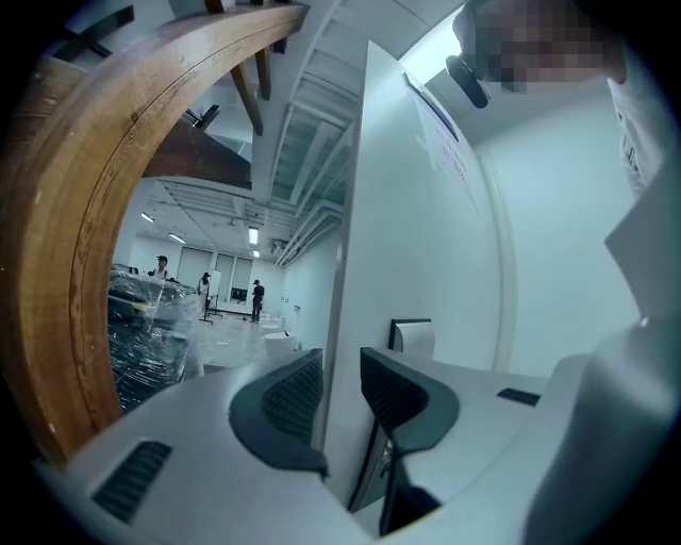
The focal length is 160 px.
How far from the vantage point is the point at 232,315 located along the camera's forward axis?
3.948 meters

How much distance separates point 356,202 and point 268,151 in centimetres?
165.5

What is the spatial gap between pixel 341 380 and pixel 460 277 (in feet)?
0.841

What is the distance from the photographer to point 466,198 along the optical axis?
318 mm

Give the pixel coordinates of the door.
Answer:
(426,267)

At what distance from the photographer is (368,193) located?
0.138 meters

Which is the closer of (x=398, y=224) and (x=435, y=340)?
(x=398, y=224)

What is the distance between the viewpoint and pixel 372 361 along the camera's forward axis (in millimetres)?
94

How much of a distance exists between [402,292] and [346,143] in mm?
1457

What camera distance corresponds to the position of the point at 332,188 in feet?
5.852

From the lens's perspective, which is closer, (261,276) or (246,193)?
(246,193)

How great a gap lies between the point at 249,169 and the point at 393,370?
2.018 meters

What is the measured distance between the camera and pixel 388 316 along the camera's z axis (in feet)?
0.462

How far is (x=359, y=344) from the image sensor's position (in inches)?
4.81

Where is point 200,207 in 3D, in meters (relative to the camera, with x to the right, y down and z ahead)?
(-2.505, -1.167, 2.208)

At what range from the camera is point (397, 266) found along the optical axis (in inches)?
5.95

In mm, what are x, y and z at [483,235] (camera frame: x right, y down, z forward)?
(431, -111, 386)
